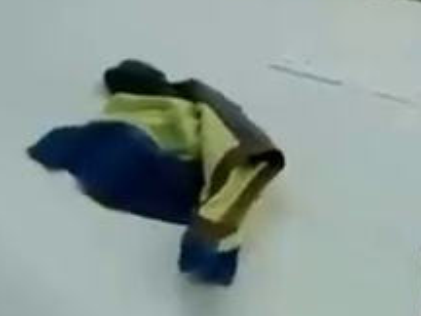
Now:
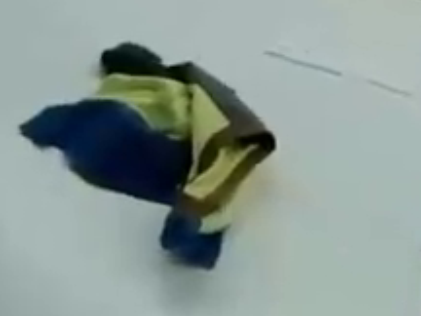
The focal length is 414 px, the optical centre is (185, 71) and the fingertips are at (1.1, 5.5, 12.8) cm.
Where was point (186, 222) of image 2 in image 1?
[203, 244]
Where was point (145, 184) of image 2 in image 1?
[159, 206]
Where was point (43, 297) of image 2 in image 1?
out of view
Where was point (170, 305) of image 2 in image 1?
out of view
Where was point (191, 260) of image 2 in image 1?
[209, 279]
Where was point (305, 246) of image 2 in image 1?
[317, 260]
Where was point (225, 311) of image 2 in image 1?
out of view
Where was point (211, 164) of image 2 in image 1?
[223, 185]
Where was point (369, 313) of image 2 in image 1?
out of view
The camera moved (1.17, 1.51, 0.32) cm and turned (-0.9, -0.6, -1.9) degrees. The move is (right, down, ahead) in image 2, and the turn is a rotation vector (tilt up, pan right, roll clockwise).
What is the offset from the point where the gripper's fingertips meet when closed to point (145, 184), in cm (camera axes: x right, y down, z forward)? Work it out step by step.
Match in image 1: (159, 206)
Lens distortion: too large to triangulate
Depth by eye ~ 38.4 cm
Right of the camera ~ -3.8 cm
Down from the camera ~ 10.8 cm
From the fingertips = (right, down, depth) - fingertips = (-3.8, 10.8, 38.4) - (1.1, 5.5, 12.8) = (-4.9, 5.3, 25.6) cm
Between the fingers? no
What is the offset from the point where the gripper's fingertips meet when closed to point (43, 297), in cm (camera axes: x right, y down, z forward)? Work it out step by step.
Match in image 1: out of view, so can't triangulate
Depth by eye ~ 27.0 cm
Right of the camera ~ -10.9 cm
Down from the camera ~ 17.4 cm
From the fingertips = (right, down, depth) - fingertips = (-10.9, 17.4, 27.0) - (1.1, 5.5, 12.8) = (-12.0, 11.9, 14.2) cm
Between the fingers? no
